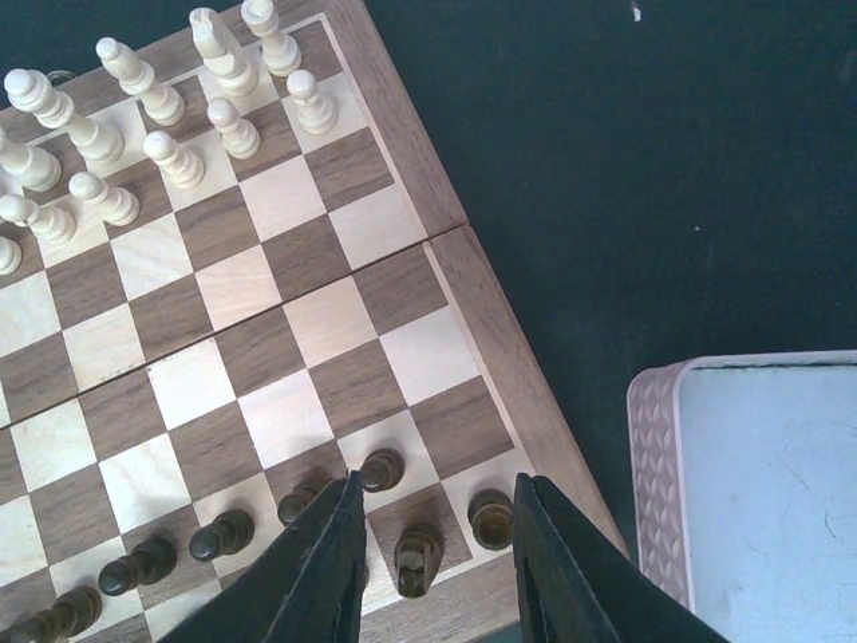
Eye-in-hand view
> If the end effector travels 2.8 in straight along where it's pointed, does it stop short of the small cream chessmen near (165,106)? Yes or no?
yes
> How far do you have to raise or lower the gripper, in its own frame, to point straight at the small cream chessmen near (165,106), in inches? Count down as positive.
-2
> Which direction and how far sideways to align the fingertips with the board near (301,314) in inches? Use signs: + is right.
-2
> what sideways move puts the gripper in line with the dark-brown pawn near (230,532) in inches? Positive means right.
-3
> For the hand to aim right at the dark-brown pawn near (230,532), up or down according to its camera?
down
